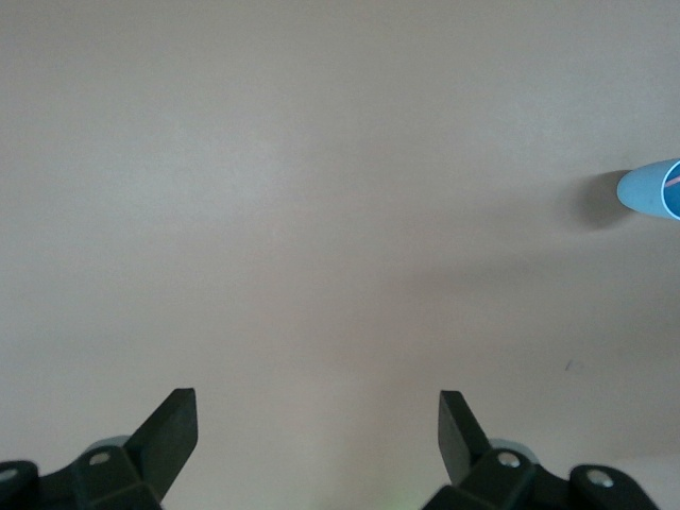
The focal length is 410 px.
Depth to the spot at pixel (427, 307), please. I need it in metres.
0.618 m
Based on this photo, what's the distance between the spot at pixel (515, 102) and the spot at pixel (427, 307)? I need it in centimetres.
31.5 cm
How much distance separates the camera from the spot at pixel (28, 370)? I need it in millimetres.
644 mm
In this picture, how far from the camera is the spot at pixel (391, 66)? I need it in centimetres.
56.3 cm
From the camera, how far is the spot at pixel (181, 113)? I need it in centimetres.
57.7 cm
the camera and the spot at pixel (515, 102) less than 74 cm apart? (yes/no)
yes
